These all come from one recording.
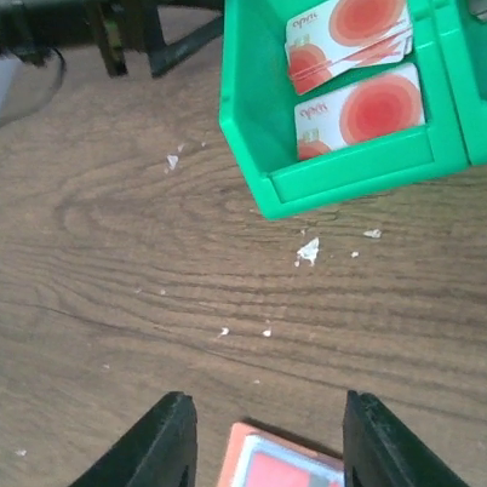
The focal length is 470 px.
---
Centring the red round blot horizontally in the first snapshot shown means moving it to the left.
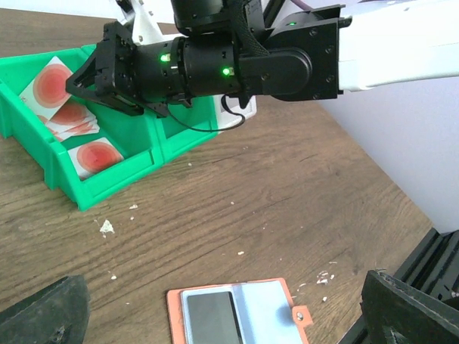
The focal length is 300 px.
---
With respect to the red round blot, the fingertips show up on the right side of the frame.
